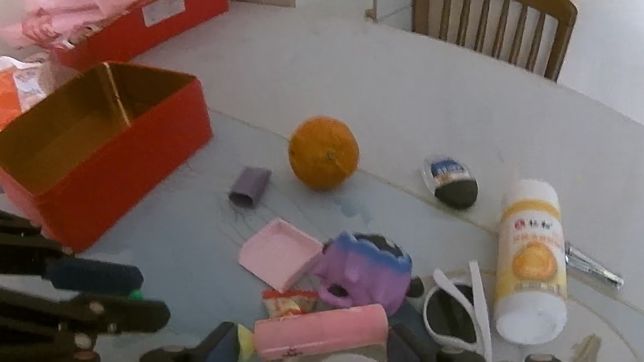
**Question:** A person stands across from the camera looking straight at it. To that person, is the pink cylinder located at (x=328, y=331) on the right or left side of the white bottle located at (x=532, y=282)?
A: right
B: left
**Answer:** A: right

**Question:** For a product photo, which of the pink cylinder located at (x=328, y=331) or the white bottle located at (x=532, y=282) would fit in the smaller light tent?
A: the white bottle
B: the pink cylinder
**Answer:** B: the pink cylinder

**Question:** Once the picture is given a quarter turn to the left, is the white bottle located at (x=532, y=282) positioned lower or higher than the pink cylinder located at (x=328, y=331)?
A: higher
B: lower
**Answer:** A: higher

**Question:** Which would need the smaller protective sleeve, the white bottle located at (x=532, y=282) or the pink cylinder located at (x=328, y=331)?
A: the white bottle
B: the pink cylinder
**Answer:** B: the pink cylinder

